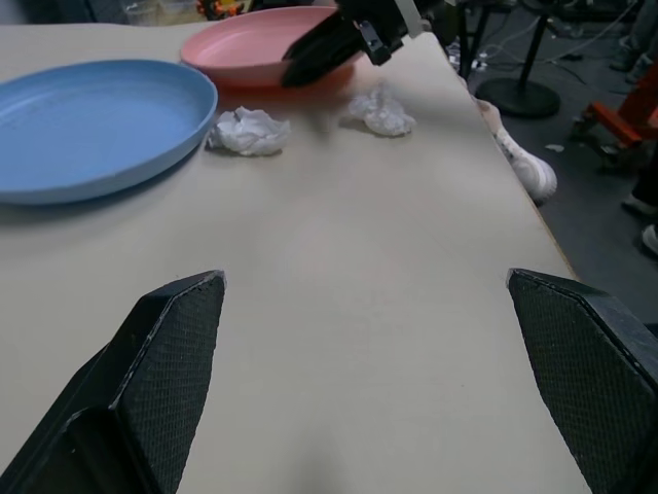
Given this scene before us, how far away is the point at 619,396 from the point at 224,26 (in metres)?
0.477

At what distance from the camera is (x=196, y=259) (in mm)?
221

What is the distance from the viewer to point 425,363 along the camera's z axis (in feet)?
0.569

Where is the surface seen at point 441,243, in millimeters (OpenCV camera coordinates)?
(64, -4, 229)

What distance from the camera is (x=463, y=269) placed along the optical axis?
0.214m

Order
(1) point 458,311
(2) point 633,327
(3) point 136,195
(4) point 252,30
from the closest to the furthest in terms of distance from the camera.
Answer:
(2) point 633,327, (1) point 458,311, (3) point 136,195, (4) point 252,30

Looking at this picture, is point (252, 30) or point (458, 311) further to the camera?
point (252, 30)

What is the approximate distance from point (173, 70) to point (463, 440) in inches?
14.21

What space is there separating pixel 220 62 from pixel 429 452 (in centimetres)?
38.9

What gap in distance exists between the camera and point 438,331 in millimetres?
185

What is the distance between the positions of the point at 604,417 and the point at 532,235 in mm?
188

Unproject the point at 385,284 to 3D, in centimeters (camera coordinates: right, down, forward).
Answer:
(2.9, 1.8, 20.7)

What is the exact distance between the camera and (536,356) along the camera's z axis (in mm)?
89

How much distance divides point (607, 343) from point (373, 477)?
0.105m

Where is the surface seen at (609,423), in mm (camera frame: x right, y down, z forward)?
(46, 28, 65)

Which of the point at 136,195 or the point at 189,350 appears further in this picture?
the point at 136,195

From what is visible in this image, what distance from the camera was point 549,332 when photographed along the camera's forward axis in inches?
3.27

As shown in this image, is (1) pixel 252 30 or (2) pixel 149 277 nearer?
(2) pixel 149 277

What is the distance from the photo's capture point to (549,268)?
0.215 m

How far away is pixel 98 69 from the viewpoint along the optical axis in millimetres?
360

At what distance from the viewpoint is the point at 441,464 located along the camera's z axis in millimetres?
144

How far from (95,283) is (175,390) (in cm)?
16.7

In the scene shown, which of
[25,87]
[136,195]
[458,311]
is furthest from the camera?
[25,87]
